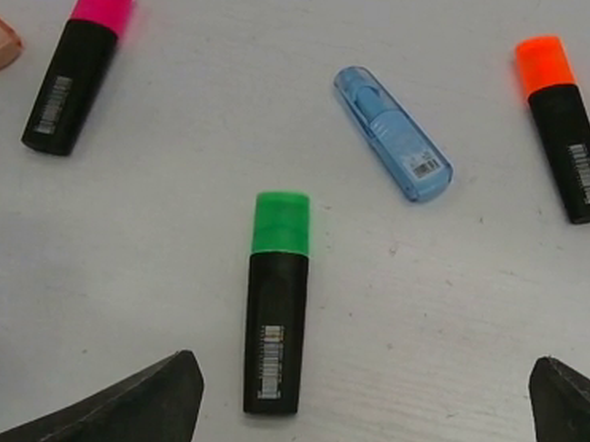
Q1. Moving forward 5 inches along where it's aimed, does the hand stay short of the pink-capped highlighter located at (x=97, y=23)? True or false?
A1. true

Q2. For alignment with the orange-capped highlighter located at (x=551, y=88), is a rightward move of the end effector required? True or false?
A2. true

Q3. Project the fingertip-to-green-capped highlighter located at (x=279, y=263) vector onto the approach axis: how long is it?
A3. approximately 4.4 inches

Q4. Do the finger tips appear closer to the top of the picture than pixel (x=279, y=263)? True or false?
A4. false

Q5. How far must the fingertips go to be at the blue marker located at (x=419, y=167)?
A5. approximately 7.0 inches

